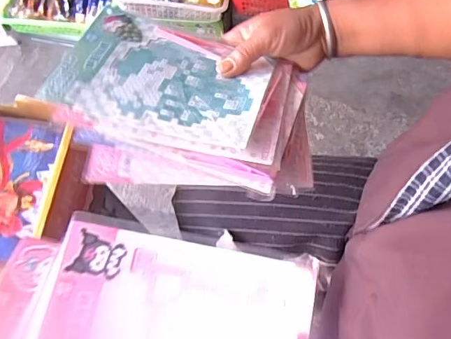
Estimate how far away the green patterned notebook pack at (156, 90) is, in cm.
38.8
